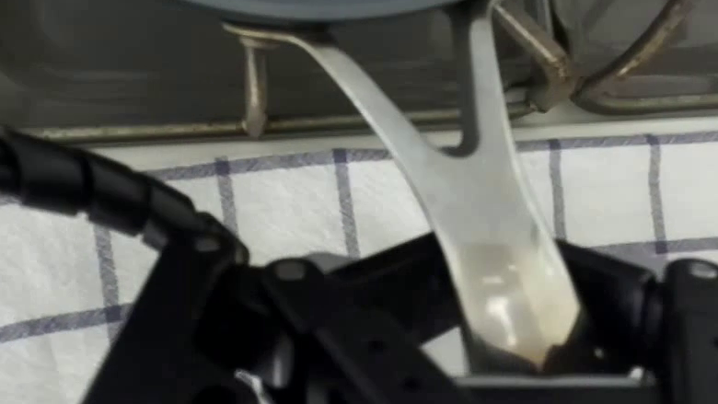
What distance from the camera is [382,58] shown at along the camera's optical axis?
0.24 metres

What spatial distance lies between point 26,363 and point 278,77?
119mm

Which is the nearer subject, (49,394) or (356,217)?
(49,394)

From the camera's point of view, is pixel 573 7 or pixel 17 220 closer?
pixel 17 220

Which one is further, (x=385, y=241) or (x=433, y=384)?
(x=385, y=241)

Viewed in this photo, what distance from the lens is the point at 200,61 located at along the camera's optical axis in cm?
22.9

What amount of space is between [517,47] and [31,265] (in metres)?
0.17

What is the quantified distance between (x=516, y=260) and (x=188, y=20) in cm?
15.5

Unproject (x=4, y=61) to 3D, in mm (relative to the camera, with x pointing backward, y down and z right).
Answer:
(-216, -46, -116)

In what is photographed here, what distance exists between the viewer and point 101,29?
22.4 cm

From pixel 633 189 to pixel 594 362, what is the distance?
5.21 inches

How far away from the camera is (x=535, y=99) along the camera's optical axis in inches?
9.20

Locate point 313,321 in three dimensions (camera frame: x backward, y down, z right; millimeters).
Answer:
(-101, 18, -7)

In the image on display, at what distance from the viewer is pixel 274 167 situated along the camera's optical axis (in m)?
0.21

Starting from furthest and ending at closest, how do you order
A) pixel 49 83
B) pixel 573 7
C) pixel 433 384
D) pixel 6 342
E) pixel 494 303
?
pixel 573 7 → pixel 49 83 → pixel 6 342 → pixel 494 303 → pixel 433 384

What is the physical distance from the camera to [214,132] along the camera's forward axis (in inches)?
8.62

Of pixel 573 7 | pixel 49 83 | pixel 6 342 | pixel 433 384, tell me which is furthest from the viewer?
pixel 573 7

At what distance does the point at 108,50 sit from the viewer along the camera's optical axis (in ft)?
0.73

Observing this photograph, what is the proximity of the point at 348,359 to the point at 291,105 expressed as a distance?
152 millimetres

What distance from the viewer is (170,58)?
0.23 m

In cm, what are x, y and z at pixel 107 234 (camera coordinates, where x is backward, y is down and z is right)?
(-19.8, 0.9, -7.4)

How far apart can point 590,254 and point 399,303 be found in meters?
0.04

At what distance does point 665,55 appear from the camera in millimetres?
267
